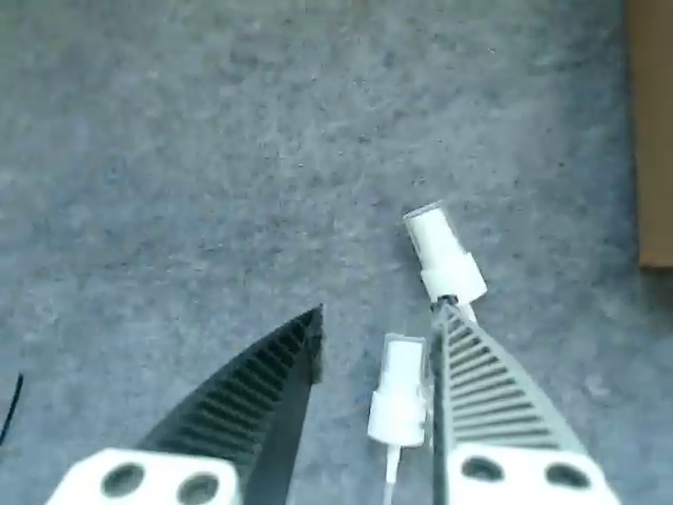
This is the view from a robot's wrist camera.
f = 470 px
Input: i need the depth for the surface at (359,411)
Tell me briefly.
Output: Looking through the camera, the surface at (359,411) is about 20.6 cm away.
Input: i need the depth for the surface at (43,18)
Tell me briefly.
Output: Looking through the camera, the surface at (43,18) is about 24.5 cm away.
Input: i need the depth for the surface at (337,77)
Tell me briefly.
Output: Looking through the camera, the surface at (337,77) is about 21.9 cm away.
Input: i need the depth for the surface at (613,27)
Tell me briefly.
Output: Looking through the camera, the surface at (613,27) is about 20.4 cm away.
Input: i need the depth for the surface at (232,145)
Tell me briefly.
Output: Looking through the camera, the surface at (232,145) is about 22.3 cm away.
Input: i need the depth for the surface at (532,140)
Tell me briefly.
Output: Looking through the camera, the surface at (532,140) is about 20.5 cm away.
